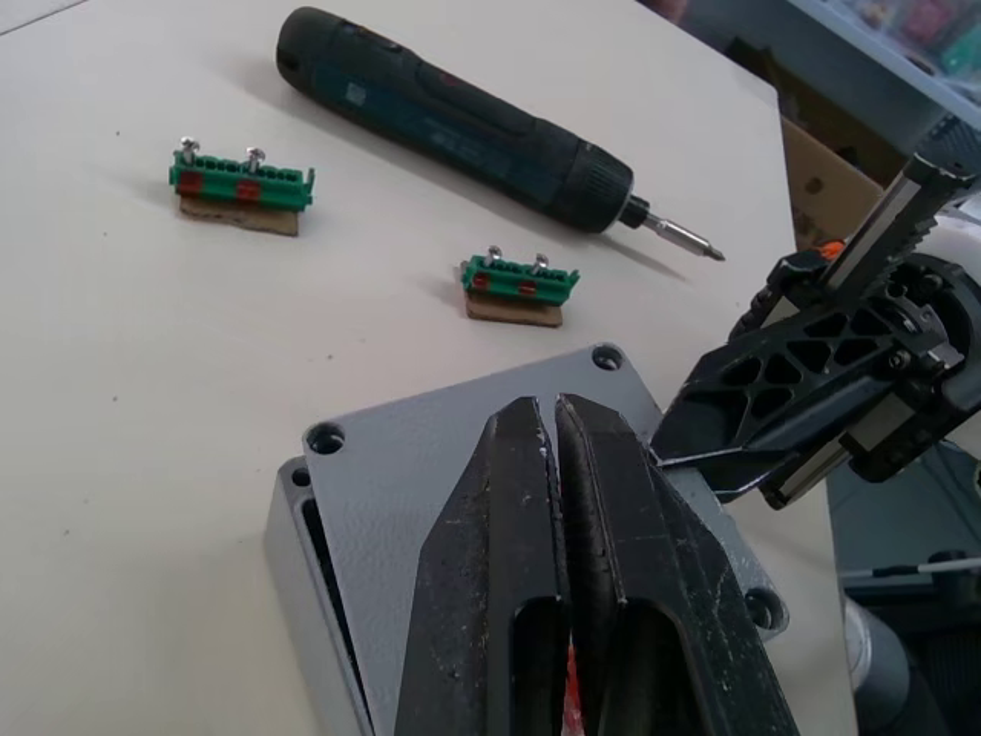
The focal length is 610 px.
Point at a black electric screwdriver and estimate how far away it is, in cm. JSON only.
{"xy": [353, 69], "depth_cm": 25.6}
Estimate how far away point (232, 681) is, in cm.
14.0
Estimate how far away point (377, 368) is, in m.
0.209
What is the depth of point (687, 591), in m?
0.060
